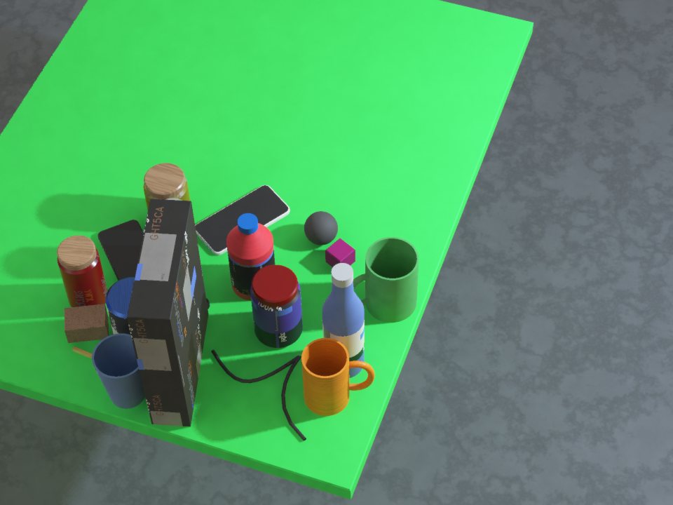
Operator: Tell me the distance from the viewpoint to the mug at (390,292). Report lengths in centimeters. No need to be exact. Spell it out.
Robot: two hundred fifteen centimetres
Operator: Tell me the distance from the viewpoint to the jar at (81,271). Report lengths in centimeters. No need to be exact. Spell it out.
Robot: two hundred fifteen centimetres
Operator: Tell me the distance from the viewpoint to the surface at (469,495). Report lengths in centimeters. No need to be exact. Spell it out.
Robot: two hundred seventy-nine centimetres
